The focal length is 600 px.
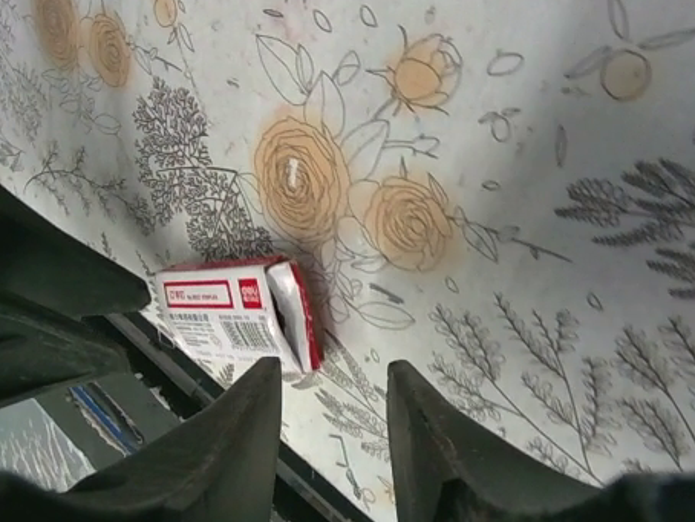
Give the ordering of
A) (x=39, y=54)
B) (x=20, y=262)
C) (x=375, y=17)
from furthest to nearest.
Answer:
(x=39, y=54)
(x=20, y=262)
(x=375, y=17)

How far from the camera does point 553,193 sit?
136 millimetres

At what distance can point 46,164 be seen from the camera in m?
0.30

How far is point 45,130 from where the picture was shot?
289mm

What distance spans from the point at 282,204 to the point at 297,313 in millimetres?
36

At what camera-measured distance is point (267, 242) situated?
0.21 meters

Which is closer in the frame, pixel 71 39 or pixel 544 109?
pixel 544 109

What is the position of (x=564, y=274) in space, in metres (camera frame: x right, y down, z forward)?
(0.050, 0.003, 0.140)

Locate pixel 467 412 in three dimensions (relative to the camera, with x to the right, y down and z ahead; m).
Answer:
(0.034, 0.044, 0.170)

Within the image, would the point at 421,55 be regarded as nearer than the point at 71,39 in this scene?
Yes

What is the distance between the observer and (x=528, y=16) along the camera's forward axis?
0.422ft

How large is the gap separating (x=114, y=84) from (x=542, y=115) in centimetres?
17.5

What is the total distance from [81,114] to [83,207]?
47 millimetres

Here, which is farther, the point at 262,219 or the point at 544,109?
the point at 262,219

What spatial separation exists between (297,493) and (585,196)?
18.3 centimetres

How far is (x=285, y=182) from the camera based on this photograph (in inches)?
7.54

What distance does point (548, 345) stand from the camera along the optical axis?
147 millimetres

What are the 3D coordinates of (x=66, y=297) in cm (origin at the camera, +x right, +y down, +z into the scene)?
(-11.4, 1.5, 24.0)

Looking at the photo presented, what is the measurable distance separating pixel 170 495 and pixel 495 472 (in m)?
0.04

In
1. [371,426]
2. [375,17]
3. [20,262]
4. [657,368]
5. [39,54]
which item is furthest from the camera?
[39,54]

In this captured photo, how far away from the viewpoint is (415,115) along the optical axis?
6.04 inches

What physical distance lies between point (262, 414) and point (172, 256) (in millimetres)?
161

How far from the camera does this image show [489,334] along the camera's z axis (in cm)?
15.8
